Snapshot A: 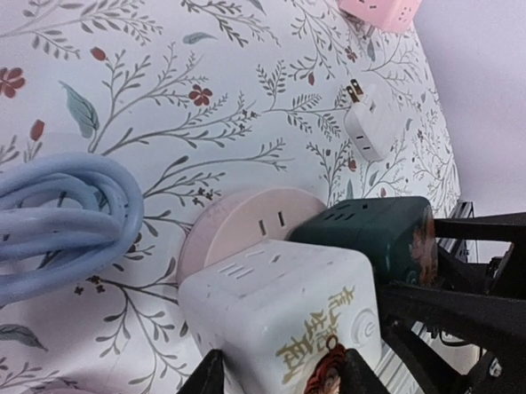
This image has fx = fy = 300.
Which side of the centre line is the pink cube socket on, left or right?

Right.

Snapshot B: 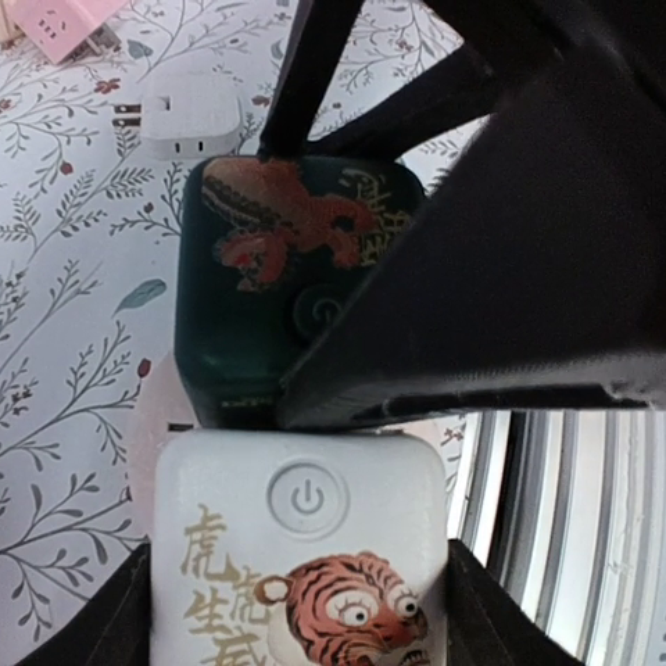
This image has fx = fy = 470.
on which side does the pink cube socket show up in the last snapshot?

Left.

